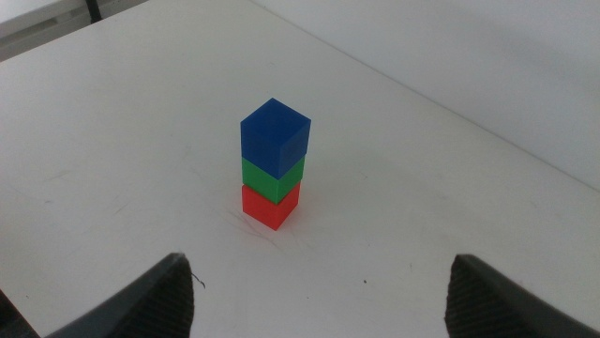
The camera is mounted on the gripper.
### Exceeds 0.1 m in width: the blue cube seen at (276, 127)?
nope

